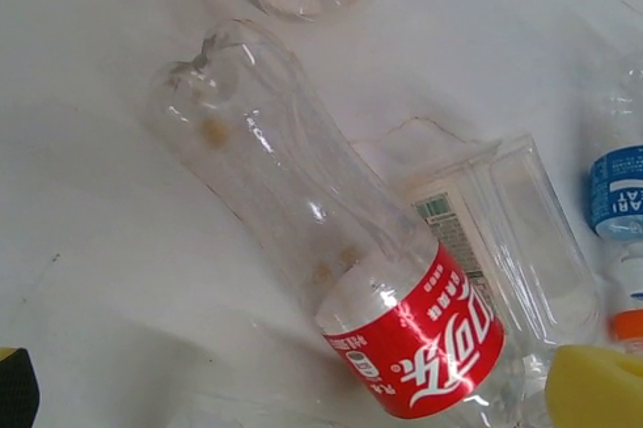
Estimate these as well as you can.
the red-labelled bottle near x=410, y=339 offset from the gripper tips along pointing direction (cm):
7.5
sideways offset of the red-labelled bottle near x=410, y=339 from fingertips (cm; count right as positive):
4.5
